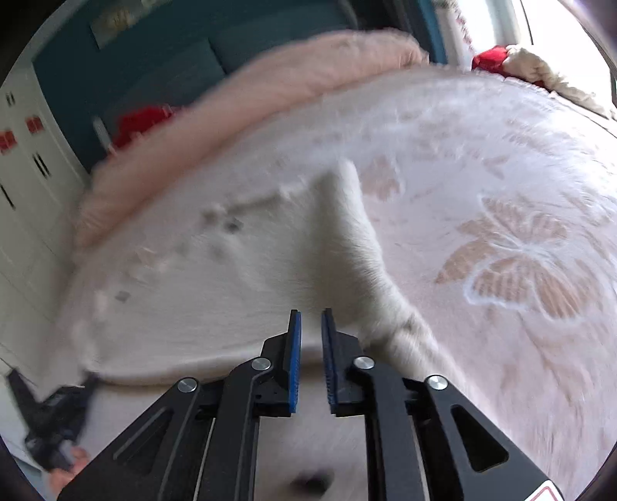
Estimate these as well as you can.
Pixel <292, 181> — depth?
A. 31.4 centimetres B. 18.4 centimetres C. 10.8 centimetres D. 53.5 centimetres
A. 31.4 centimetres
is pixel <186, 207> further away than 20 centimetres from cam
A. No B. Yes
B. Yes
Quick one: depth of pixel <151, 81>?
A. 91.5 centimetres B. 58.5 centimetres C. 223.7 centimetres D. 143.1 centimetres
A. 91.5 centimetres
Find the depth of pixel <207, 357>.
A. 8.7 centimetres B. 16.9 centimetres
B. 16.9 centimetres
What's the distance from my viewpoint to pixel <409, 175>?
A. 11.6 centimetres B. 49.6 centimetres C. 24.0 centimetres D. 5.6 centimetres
C. 24.0 centimetres
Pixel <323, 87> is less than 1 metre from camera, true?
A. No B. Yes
B. Yes
